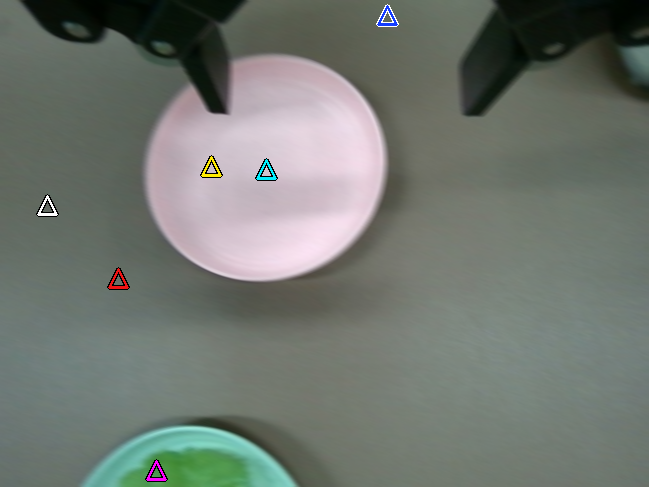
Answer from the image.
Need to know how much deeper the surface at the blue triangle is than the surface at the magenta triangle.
Approx. 0.081m

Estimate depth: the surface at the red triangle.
Approx. 0.351m

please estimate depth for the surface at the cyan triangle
Approx. 0.352m

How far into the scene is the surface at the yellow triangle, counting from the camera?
Approx. 0.356m

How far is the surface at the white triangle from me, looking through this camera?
Approx. 0.378m

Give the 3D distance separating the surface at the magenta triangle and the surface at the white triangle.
Approx. 0.265m

